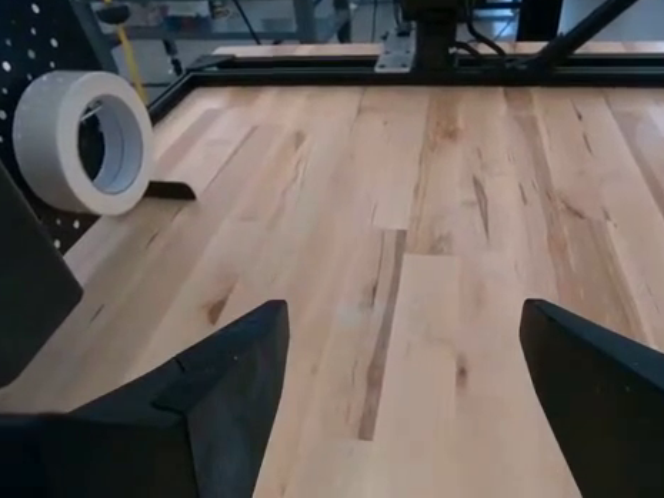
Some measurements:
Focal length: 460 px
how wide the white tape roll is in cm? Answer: roughly 10.8 cm
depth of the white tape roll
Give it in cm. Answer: roughly 32.8 cm
